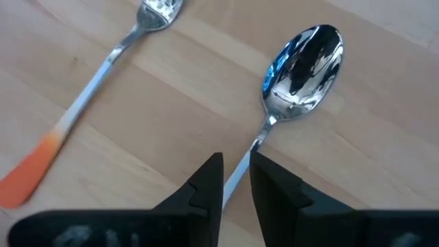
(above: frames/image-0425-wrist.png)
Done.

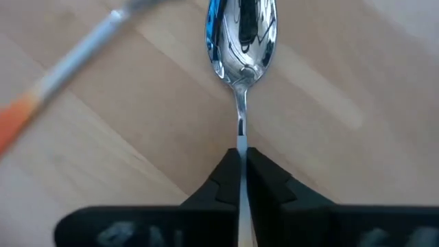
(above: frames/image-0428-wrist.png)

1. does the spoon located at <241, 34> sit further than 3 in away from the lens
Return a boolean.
true
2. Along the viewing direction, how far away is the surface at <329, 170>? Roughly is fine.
about 4 in
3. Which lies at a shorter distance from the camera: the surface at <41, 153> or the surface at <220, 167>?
the surface at <220, 167>
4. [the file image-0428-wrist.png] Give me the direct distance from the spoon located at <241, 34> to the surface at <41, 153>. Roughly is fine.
about 5 in
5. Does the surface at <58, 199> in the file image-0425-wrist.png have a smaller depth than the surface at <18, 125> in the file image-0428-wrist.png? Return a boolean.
false
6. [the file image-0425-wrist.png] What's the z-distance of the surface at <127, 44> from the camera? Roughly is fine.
about 5 in
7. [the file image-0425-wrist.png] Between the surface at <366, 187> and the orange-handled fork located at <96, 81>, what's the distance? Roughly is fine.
about 6 in
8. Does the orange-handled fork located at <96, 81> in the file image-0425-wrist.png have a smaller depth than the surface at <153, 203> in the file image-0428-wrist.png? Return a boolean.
false
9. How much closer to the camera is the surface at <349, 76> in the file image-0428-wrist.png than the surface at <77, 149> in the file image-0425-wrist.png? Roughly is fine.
1 in
